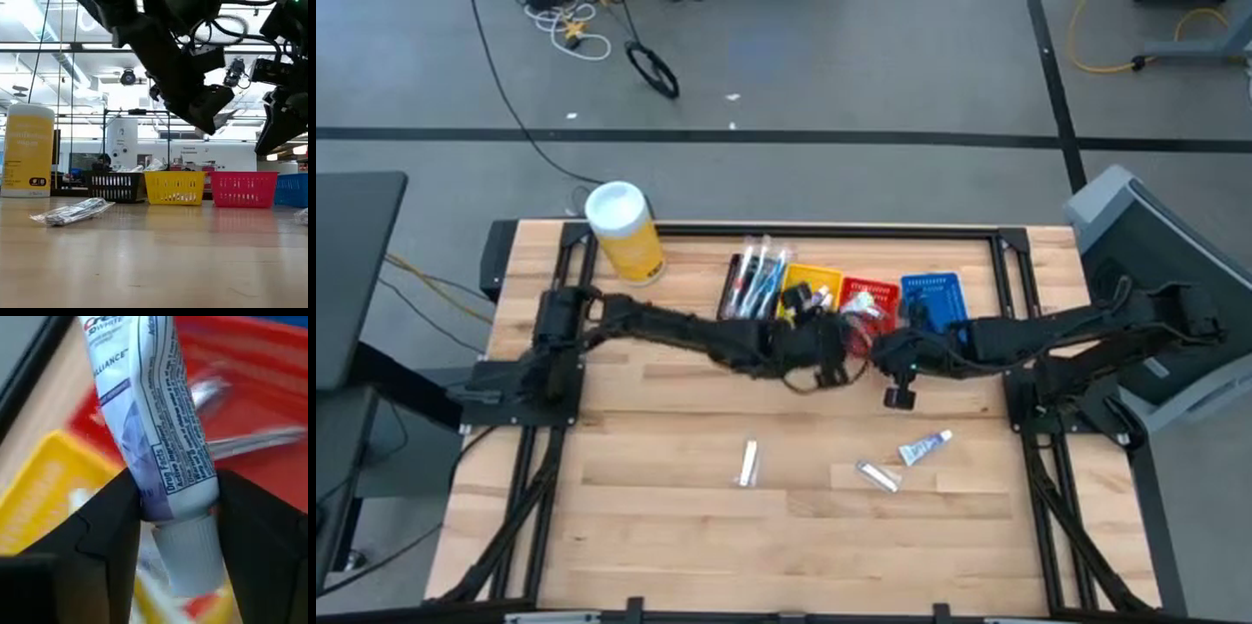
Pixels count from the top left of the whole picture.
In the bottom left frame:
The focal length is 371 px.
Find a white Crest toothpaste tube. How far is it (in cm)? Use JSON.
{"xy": [144, 386], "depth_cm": 9.0}
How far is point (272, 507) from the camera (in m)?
0.078
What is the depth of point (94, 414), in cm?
24.5
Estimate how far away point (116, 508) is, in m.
0.079
